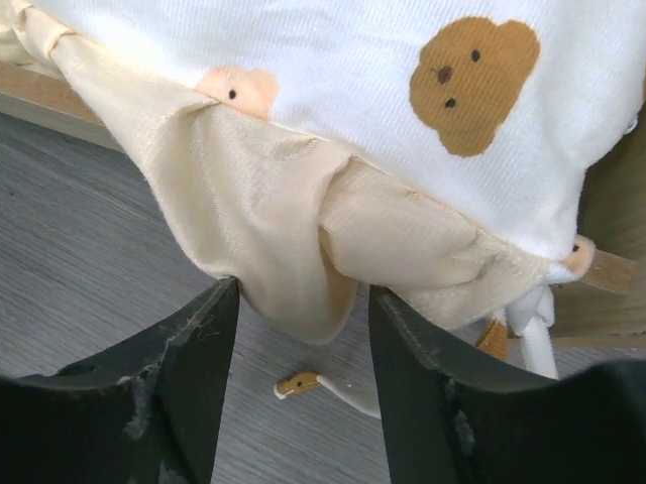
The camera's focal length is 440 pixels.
The distance from the camera to the surface at 90,77 is 14.5 centimetres.
The depth of the surface at 5,128 exceeds that of the surface at 233,33 by 16.1 centimetres.
The Euclidean distance from the surface at 5,128 to the surface at 104,300 measures 14.6 centimetres.
Ranking the surface at 42,69 and the surface at 88,90 by depth, the farther comes out as the surface at 42,69.
The distance from the camera to the surface at 104,300 is 26.9 centimetres.
The depth of the surface at 202,287 is 27.1 centimetres.
The straight-line distance between the surface at 202,287 and the surface at 90,77 is 15.3 centimetres.
